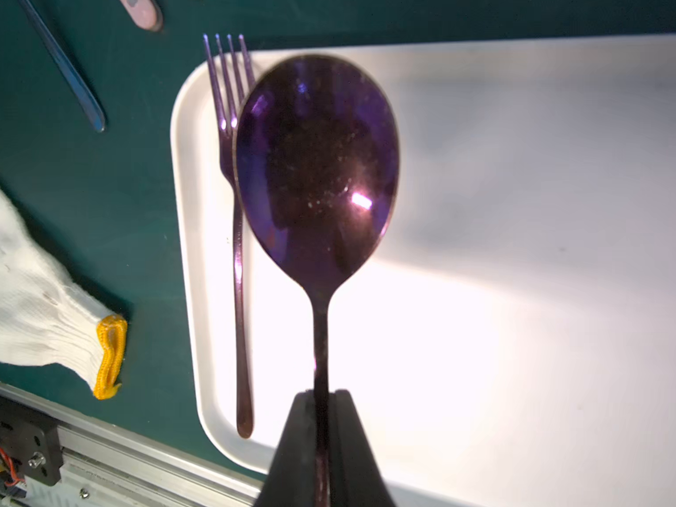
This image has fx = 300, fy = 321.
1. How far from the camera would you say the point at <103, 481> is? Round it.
about 10 in
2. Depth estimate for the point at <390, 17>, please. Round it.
about 5 in
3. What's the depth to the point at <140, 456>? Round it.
about 9 in
